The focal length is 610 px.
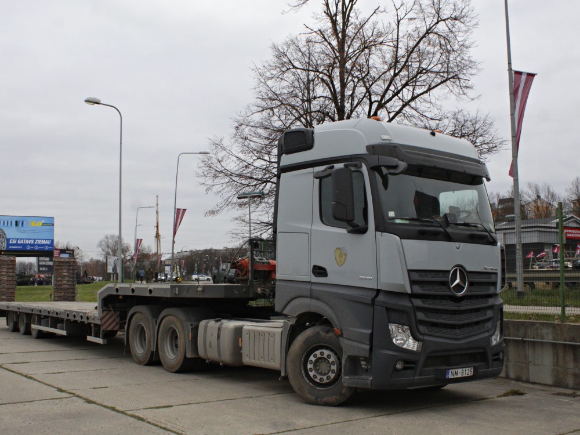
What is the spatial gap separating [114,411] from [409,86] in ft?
58.3

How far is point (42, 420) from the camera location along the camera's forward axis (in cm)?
634

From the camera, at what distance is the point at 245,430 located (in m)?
6.02

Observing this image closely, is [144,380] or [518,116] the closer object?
[144,380]

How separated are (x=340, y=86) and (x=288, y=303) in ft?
47.8

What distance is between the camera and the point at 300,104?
2216 cm

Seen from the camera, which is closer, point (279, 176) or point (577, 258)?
point (279, 176)

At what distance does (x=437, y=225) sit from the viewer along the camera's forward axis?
6904 mm

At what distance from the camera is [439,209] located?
7.11 m

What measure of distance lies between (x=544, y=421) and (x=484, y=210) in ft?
8.37

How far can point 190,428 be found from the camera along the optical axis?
6035 mm

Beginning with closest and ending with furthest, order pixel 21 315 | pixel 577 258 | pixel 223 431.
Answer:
pixel 223 431, pixel 577 258, pixel 21 315

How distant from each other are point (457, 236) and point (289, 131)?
8.91 ft

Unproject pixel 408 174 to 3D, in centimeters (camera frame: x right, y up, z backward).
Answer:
(138, 51, -708)

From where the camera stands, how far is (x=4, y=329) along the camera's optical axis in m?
17.7

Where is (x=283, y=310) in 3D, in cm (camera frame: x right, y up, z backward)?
(-8, -119, -783)

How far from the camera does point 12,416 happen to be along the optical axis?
6518mm

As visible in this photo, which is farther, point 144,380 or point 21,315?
point 21,315

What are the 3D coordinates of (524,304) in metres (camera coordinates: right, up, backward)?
(4.36, -1.62, -11.22)

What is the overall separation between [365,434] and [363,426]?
1.19 ft

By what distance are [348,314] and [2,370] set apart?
599 cm

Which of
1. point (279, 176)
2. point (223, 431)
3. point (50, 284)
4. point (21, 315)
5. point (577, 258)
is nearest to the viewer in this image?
point (223, 431)

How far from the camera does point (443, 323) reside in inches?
268
